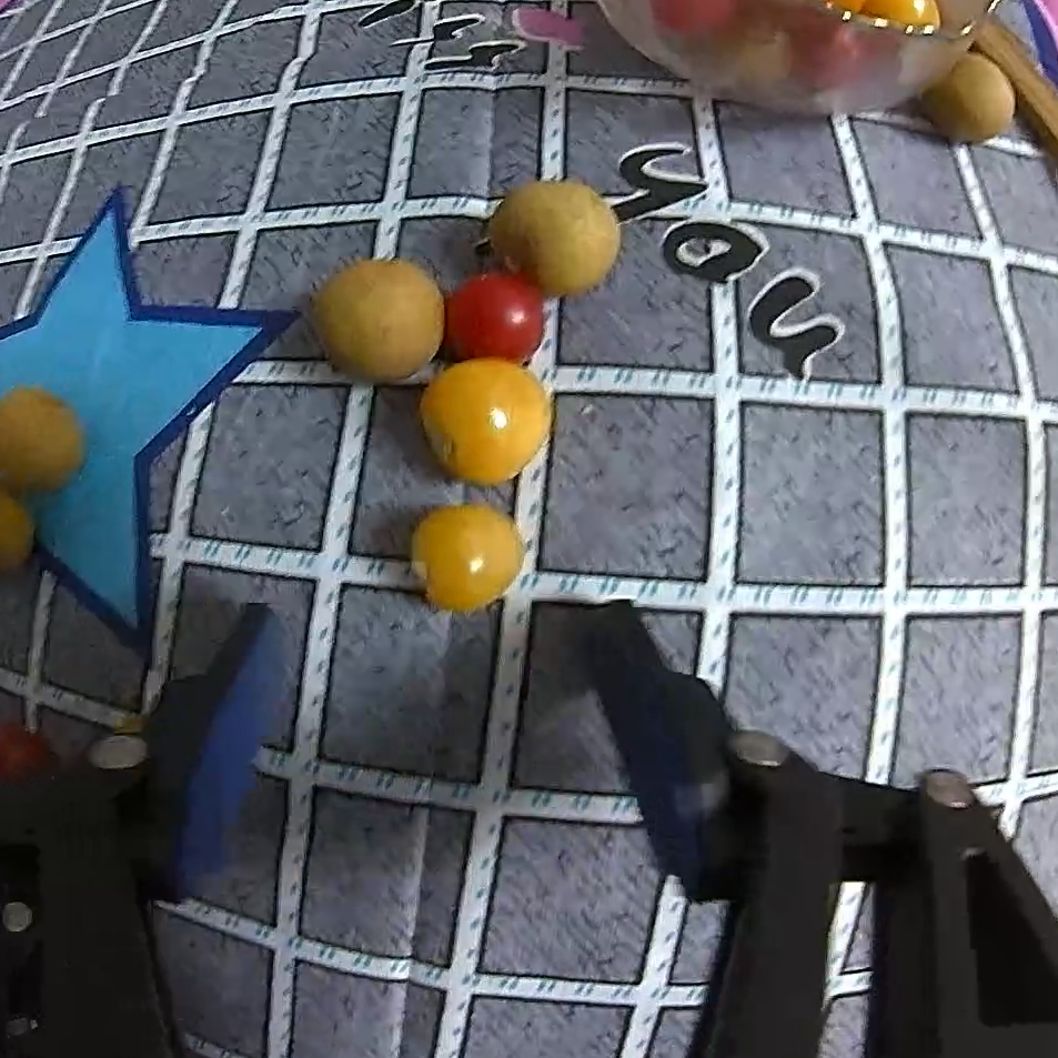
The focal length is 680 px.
checking depth order, the blue star seen at (133, 366) or the smooth orange-yellow fruit seen at (485, 412) nearer the camera? Answer: The smooth orange-yellow fruit
Can you estimate how wide the smooth orange-yellow fruit seen at (485, 412) actually is? Answer: 2.3 cm
i need the depth for the red tomato seen at (492, 311) Answer: 12.9 cm
